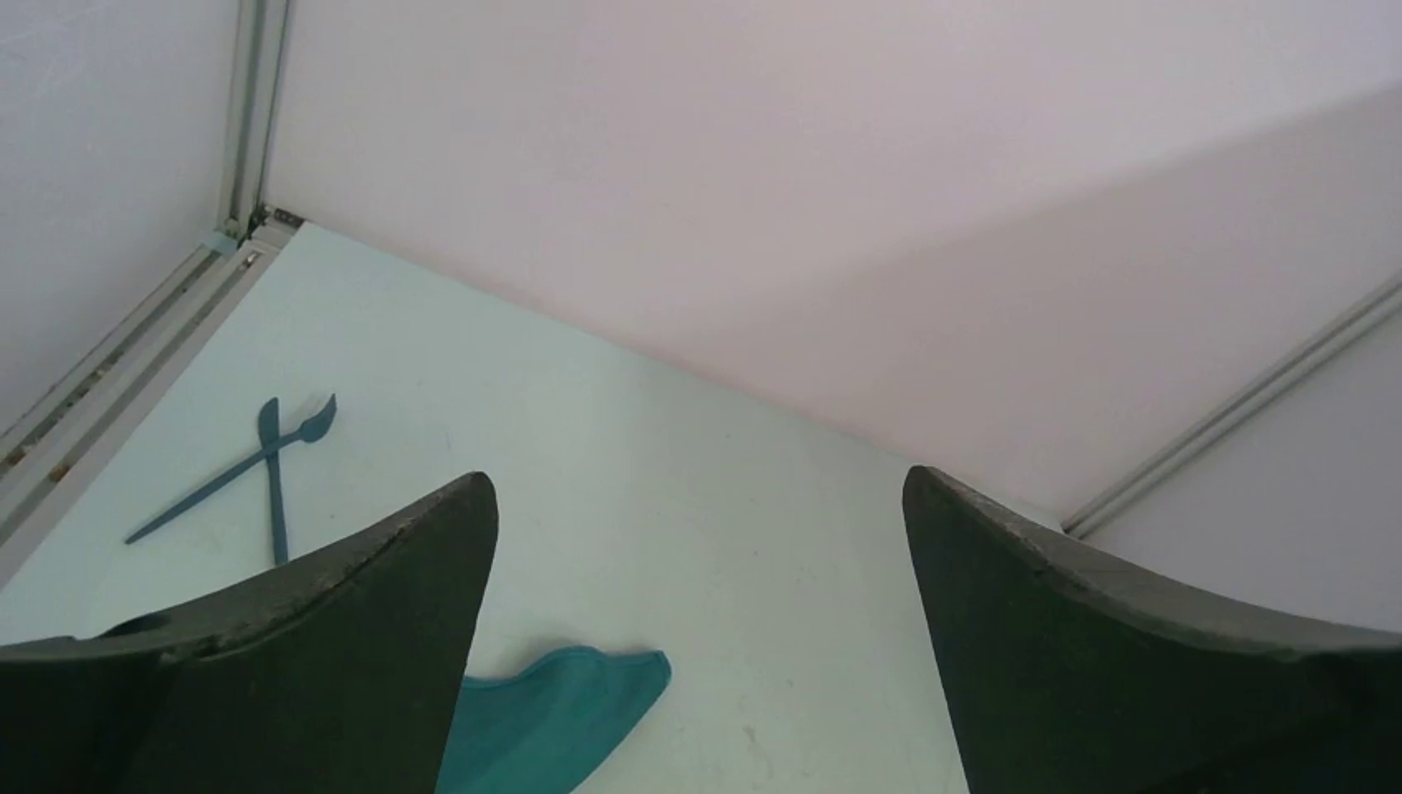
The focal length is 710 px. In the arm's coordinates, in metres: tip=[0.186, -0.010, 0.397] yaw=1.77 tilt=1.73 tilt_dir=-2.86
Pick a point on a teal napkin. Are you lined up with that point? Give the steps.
Teal napkin: at (543, 723)
Where the gripper would land if lowered straight down: below the image
Error right in the image: about 0.075 m
Error up in the image: about 0.122 m
Image right, in the arm's axes = (cos(yaw), sin(yaw)) = (cos(1.77), sin(1.77)) = (-0.198, 0.980)
Image up, in the arm's axes = (-sin(yaw), cos(yaw)) = (-0.980, -0.198)
Move = error right * image right + error up * image up = 0.075 * (-0.198, 0.980) + 0.122 * (-0.980, -0.198) = (-0.134, 0.049) m
Goal = tip + move = (0.186, -0.010) + (-0.134, 0.049) = (0.052, 0.039) m
Distance to move = sqrt((-0.134)^2 + 0.049^2) = 0.143 m
Lined up (within 0.02 m)? 0.143 >= 0.02, so no
